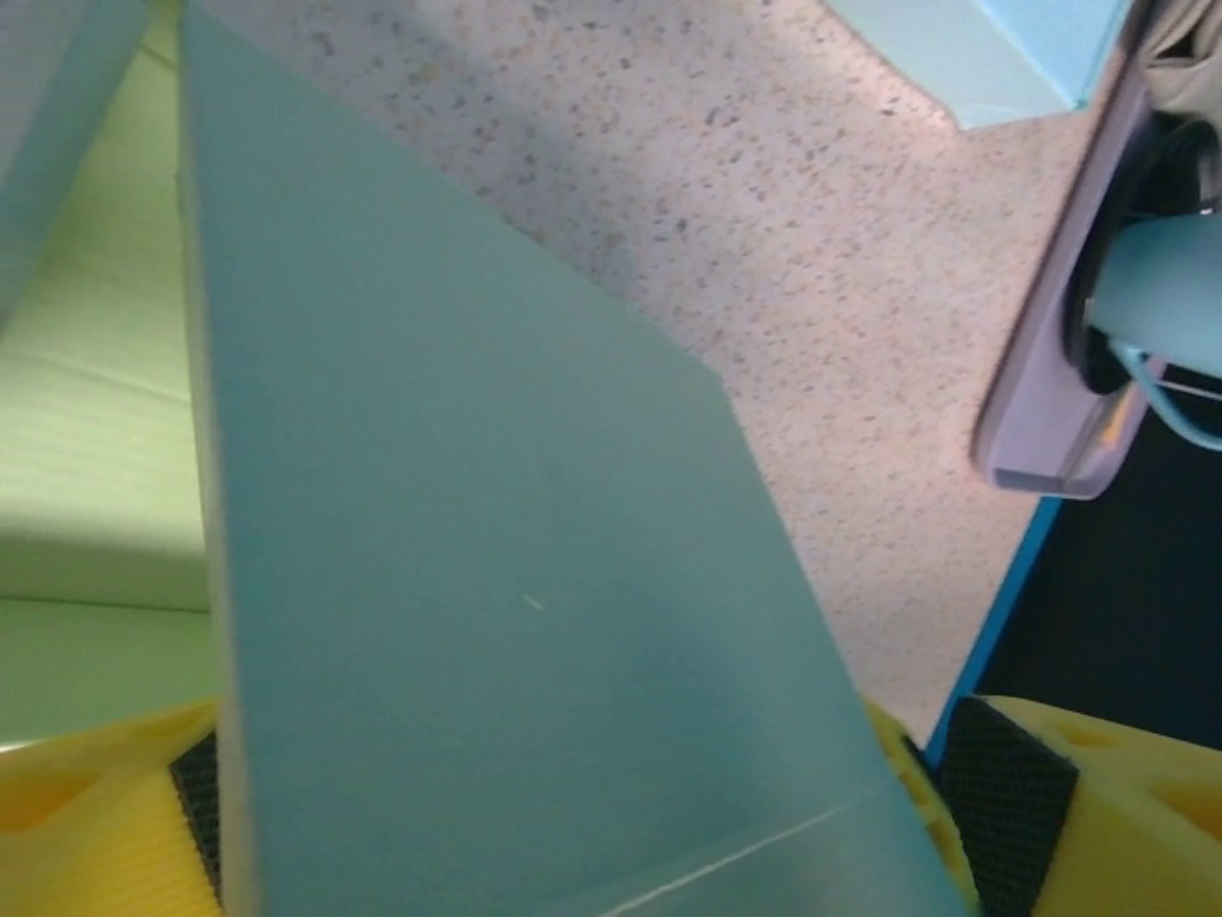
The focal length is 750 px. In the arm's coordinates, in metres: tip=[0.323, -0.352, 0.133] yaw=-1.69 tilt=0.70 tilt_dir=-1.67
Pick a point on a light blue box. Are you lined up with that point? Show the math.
Light blue box: at (999, 62)
Going straight down, the gripper lands at: (614, 724)
Gap right in the picture ≈ 0.221 m
Gap up in the picture ≈ 0.081 m
Picture right, in the arm's axes = (cos(yaw), sin(yaw)) = (cos(-1.69), sin(-1.69)) = (-0.119, -0.993)
Picture up, in the arm's axes = (-sin(yaw), cos(yaw)) = (0.993, -0.119)
Move = gap right × picture right + gap up × picture up = 0.221 × (-0.119, -0.993) + 0.081 × (0.993, -0.119) = (0.054, -0.229) m
Goal = tip + move = (0.323, -0.352) + (0.054, -0.229) = (0.377, -0.581) m
Length of the move = √(0.054² + (-0.229)²) = 0.235 m
Lined up (within 0.02 m)? 0.235 ≥ 0.02, so no
